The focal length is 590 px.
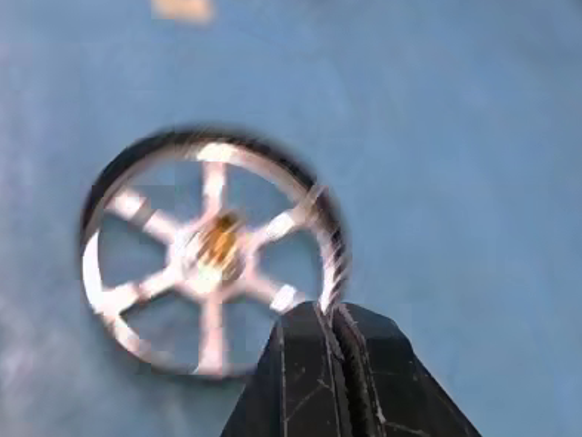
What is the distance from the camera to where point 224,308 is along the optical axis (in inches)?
7.49

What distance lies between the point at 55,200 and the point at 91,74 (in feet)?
0.193

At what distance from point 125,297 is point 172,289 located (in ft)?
0.051

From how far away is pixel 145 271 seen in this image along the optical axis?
7.39 inches

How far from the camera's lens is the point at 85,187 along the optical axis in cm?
19.5

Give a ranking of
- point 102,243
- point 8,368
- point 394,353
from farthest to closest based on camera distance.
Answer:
point 102,243 → point 8,368 → point 394,353

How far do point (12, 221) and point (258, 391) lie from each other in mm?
136

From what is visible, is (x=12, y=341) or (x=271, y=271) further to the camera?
(x=271, y=271)

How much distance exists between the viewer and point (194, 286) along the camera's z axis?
7.50 inches

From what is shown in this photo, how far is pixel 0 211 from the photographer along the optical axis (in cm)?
18.0

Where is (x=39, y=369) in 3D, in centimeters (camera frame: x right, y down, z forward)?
(-7.1, 4.3, 15.9)

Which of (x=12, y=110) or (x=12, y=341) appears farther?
(x=12, y=110)

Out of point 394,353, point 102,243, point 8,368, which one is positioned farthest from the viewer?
point 102,243

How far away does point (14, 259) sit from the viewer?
0.568 feet

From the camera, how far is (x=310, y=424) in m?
0.065

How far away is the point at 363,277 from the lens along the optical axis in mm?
218

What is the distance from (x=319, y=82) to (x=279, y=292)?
0.110 metres

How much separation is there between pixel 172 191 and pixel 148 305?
0.148 feet

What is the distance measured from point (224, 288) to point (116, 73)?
9.7 cm

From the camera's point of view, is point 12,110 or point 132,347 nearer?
point 132,347

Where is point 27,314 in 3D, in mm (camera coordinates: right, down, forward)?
(-77, 28, 166)

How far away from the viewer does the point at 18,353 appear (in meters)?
0.159

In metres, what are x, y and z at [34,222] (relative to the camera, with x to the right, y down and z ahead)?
(-0.081, 0.002, 0.182)
